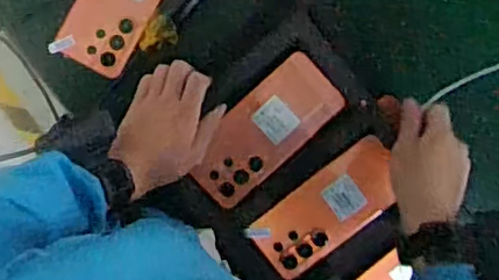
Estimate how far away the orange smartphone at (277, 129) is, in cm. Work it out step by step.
Edges: (200, 186), (323, 75)
Physical size across the line of sight ≈ 17.1 cm
Apparent size = √((323 - 200)² + (186 - 75)²) = 166 px
Focal length ≈ 680 px
Depth = focal length × physical size / apparent size = 680 × 17.1 / 166 = 70.0 cm
